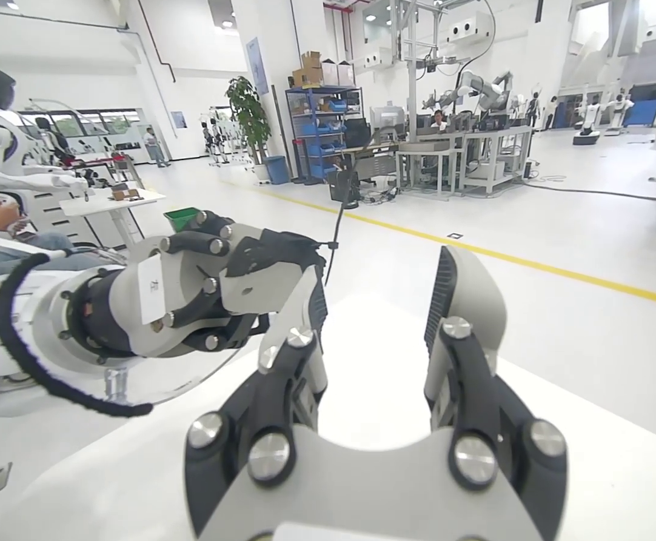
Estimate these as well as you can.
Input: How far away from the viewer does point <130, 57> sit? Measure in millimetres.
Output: 5858
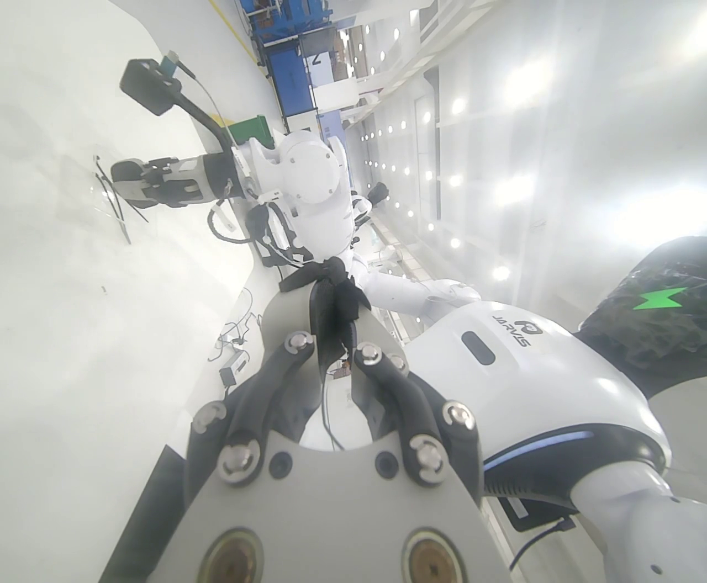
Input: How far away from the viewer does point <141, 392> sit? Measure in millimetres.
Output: 333
